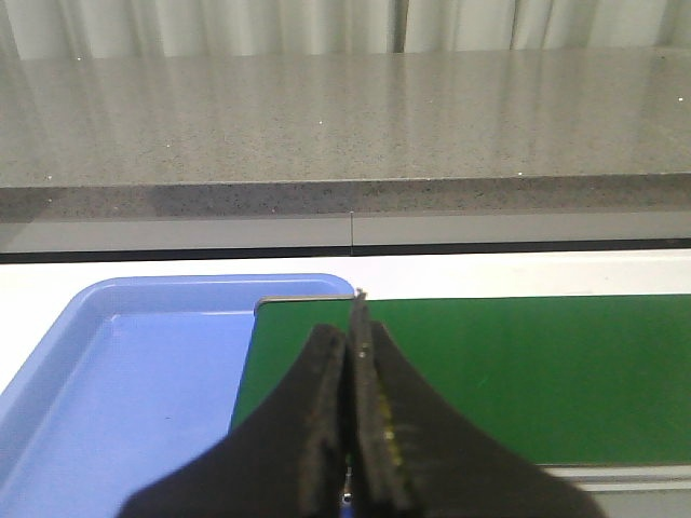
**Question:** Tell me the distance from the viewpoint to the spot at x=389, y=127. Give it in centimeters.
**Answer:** around 71.2 cm

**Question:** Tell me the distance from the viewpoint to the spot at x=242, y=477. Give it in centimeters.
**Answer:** around 5.9 cm

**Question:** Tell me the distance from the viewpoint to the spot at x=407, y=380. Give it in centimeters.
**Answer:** around 8.3 cm

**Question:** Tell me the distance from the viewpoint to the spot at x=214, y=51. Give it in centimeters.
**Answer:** around 115.0 cm

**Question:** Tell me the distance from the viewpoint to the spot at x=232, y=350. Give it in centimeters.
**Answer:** around 46.9 cm

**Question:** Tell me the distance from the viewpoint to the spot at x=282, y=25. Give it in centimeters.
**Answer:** around 113.5 cm

